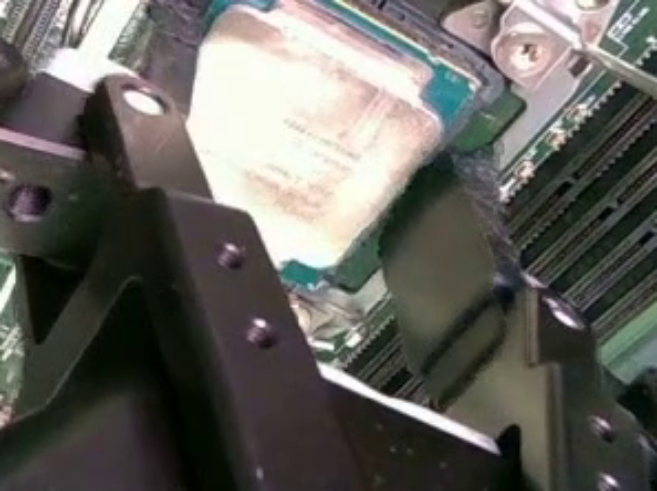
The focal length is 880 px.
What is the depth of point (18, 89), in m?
0.106
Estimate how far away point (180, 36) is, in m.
0.139
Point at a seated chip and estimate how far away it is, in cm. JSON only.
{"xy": [321, 107], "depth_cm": 14.4}
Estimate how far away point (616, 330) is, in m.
0.178
